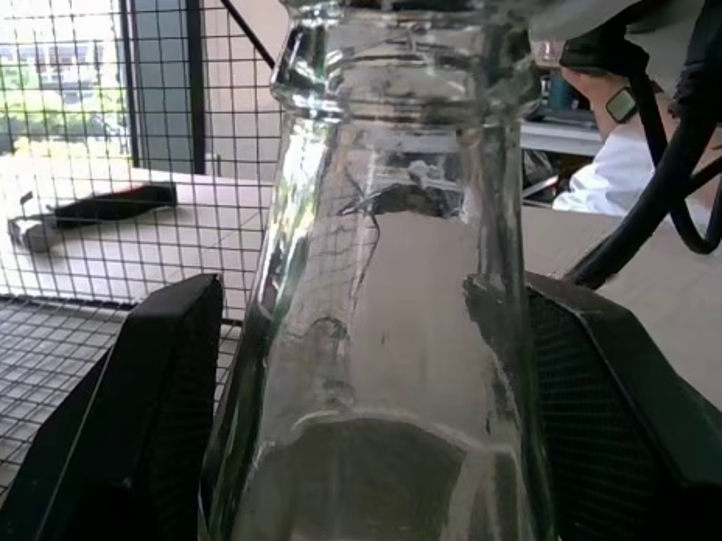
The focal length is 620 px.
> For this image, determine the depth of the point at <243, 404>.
75 millimeters
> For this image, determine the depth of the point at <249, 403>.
75 millimeters
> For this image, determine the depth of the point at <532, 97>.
81 millimeters
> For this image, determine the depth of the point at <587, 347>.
76 millimeters
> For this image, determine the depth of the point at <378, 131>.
77 millimeters
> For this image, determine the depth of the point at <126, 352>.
72 millimeters
